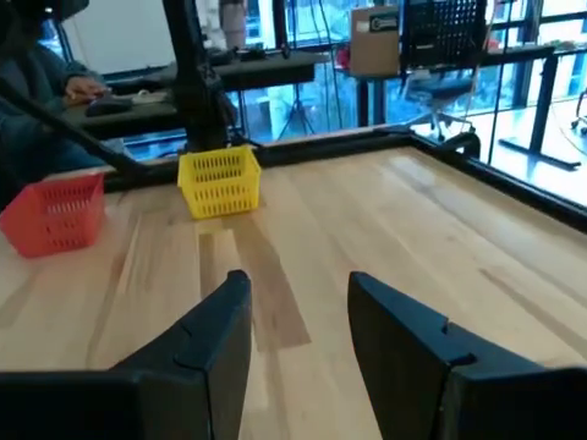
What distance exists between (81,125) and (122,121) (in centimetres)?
10.6

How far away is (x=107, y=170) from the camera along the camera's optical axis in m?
0.774

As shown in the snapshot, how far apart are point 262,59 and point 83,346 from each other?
99.8 centimetres

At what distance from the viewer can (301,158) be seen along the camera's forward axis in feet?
2.427

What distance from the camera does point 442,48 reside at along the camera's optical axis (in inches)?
88.15

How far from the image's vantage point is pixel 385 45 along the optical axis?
2264 millimetres

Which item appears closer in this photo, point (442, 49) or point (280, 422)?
point (280, 422)

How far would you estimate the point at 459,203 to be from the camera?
53.0 cm

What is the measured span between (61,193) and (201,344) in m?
0.625

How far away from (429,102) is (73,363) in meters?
3.732

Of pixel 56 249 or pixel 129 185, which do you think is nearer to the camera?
pixel 56 249

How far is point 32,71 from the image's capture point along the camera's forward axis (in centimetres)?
117.6

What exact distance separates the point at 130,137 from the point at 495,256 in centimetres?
97.6

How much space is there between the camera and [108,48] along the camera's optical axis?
2.552 m

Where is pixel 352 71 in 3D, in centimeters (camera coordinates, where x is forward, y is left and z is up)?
(238.1, -34.9, 88.3)

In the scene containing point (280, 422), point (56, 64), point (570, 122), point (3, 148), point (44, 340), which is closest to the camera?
point (280, 422)

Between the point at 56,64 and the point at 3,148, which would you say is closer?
the point at 3,148

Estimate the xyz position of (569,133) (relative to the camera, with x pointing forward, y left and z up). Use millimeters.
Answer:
(3532, -2360, 740)

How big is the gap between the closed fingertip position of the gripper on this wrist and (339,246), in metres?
0.349

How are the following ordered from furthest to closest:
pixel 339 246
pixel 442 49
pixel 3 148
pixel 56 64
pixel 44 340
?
pixel 442 49 → pixel 56 64 → pixel 3 148 → pixel 339 246 → pixel 44 340

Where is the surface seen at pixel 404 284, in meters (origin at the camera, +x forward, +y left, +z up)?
(0.382, -0.104, -0.061)

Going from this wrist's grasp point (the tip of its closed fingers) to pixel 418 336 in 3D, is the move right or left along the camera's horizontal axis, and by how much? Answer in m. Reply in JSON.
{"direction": "right", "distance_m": 0.018}

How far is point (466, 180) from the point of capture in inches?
23.63

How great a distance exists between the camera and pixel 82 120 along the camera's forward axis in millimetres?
1007

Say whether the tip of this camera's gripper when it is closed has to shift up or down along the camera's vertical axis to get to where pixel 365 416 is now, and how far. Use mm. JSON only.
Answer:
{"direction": "down", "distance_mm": 108}

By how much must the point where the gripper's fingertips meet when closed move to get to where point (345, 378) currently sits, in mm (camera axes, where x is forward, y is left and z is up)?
(177, -33, -95)

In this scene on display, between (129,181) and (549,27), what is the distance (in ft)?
14.880
